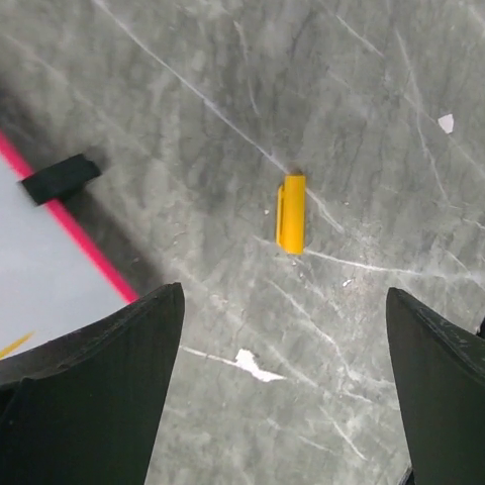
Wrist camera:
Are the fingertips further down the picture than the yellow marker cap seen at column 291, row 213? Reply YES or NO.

YES

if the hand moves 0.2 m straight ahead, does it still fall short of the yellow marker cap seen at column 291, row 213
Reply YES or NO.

NO

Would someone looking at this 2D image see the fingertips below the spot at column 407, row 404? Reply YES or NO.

NO

